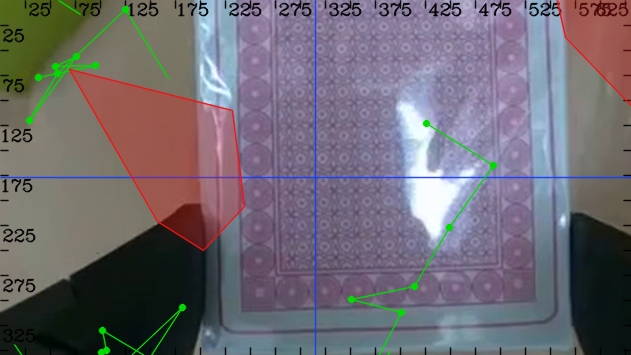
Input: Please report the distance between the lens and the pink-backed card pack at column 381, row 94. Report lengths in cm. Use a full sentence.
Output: The photo places the pink-backed card pack at column 381, row 94 at a depth of 10.0 centimeters.
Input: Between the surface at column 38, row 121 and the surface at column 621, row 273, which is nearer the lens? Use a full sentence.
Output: In this photo, of the surface at column 621, row 273 and the surface at column 38, row 121, the one closer to the camera is the surface at column 621, row 273.
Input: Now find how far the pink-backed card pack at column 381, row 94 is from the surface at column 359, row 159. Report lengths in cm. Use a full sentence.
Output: The surface at column 359, row 159 and the pink-backed card pack at column 381, row 94 are 1.2 centimeters apart.
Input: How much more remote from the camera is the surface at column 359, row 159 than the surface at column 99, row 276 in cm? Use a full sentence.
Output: Along the depth axis, the surface at column 359, row 159 lies beyond the surface at column 99, row 276 by 2.2 centimeters.
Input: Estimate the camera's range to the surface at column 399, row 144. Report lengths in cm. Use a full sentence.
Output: From the look of it, the surface at column 399, row 144 is 10.0 centimeters from the camera.
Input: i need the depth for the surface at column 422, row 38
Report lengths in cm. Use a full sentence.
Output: From where the picture was taken, the surface at column 422, row 38 is about 9.9 centimeters away.
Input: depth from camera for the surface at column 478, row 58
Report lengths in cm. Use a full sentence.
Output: The surface at column 478, row 58 sits 9.9 centimeters from the camera.
